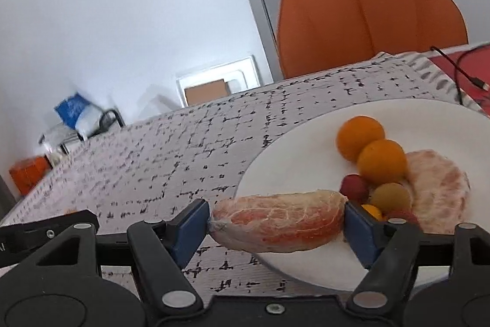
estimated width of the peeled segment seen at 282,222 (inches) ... 0.9
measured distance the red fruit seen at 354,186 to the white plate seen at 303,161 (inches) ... 2.6
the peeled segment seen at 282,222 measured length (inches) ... 2.0
